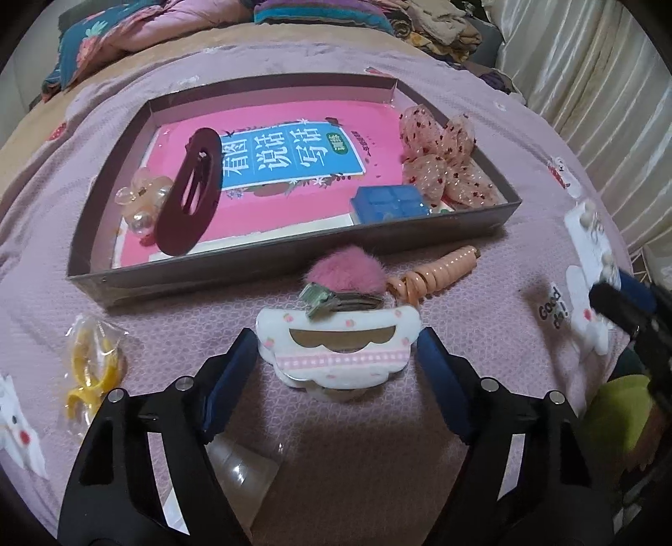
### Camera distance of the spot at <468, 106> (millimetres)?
323 mm

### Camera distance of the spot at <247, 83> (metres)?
0.218 m

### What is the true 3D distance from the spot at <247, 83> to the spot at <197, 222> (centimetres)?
18.8 cm

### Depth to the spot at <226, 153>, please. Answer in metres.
0.188 m

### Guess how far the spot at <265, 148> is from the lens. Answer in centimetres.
19.3 cm

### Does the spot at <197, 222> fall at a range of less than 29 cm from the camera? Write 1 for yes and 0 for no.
1

